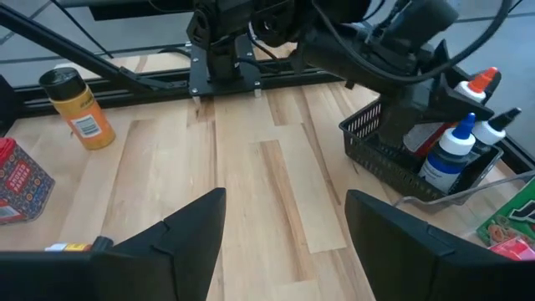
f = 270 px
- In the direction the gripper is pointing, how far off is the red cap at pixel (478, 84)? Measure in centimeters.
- about 18.5 centimetres
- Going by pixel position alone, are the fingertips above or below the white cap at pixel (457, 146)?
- below
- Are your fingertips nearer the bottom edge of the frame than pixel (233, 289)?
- no
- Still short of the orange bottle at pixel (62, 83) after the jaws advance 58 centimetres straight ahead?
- no
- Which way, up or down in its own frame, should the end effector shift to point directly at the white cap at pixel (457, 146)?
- down
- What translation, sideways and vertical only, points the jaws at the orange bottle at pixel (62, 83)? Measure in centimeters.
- left by 26.1 centimetres and up by 1.9 centimetres
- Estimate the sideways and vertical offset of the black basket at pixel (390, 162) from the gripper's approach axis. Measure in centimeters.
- right by 13.2 centimetres and down by 6.4 centimetres
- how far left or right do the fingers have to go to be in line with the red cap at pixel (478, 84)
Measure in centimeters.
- right by 20.6 centimetres
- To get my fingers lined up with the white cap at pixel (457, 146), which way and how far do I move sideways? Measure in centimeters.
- right by 17.4 centimetres
